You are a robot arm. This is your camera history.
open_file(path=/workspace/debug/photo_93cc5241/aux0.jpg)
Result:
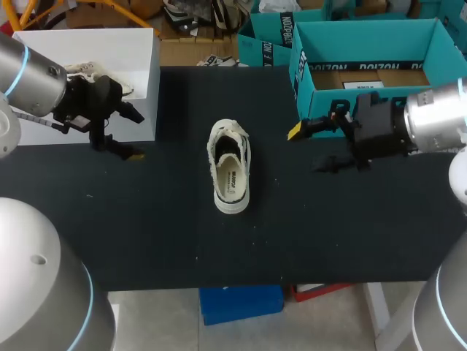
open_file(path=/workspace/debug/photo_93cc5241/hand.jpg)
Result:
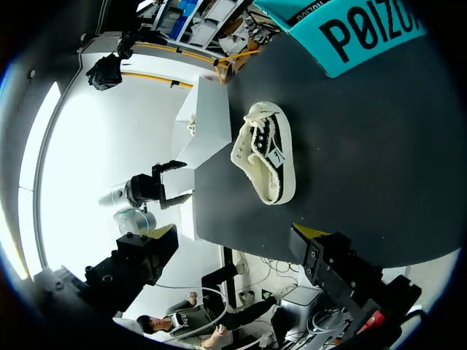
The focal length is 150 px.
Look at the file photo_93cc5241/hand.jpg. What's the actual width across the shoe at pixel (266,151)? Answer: I'd say 5.4 inches.
